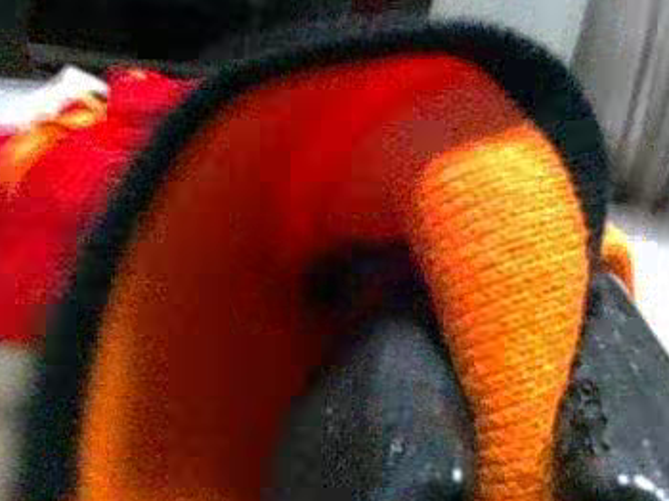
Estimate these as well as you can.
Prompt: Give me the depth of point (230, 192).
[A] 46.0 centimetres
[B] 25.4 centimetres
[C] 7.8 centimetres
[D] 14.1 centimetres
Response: C

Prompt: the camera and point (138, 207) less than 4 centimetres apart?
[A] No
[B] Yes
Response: A

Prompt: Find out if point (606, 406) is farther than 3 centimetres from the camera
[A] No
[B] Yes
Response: B

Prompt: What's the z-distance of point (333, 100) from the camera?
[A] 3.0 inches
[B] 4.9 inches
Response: A

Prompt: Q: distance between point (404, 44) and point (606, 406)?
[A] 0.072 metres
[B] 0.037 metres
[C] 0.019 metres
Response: B

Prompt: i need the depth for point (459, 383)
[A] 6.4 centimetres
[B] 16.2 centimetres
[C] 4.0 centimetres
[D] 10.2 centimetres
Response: A

